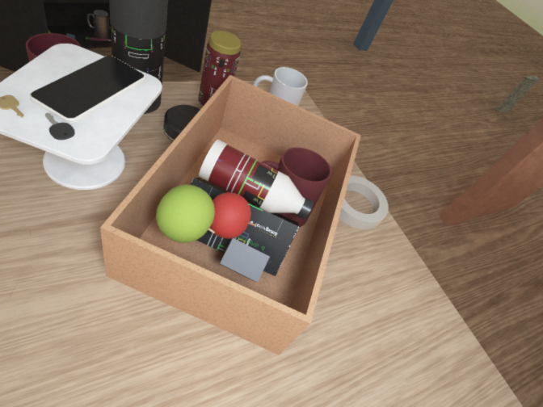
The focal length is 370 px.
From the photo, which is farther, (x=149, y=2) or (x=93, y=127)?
(x=149, y=2)

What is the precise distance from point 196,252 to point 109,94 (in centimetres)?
25.6

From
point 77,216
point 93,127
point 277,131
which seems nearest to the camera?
point 93,127

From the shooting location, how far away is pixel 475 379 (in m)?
0.572

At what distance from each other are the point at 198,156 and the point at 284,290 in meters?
0.289

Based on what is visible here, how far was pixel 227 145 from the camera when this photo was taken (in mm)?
520

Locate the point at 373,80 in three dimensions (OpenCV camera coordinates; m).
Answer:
(0.647, -0.784, 2.359)

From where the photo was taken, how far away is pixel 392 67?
2548 millimetres

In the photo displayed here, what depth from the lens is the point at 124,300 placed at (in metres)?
0.494

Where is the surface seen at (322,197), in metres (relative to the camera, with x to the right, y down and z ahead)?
(0.096, -0.012, 0.713)

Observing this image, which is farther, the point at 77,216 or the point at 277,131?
the point at 277,131

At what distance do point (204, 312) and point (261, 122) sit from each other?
37.9cm

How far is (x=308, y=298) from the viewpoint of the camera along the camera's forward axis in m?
0.452

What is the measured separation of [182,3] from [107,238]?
1556 mm

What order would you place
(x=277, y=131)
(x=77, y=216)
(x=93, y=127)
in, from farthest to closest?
(x=277, y=131) > (x=77, y=216) > (x=93, y=127)

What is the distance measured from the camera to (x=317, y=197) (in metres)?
0.586

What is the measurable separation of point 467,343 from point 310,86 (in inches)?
68.84

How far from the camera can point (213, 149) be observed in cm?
50.5

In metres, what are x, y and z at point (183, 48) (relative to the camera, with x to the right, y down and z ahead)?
(-0.433, -0.759, 1.809)

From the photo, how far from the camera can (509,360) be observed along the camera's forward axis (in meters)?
1.352

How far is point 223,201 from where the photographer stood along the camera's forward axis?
18.95 inches

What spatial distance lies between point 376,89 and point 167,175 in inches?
80.36
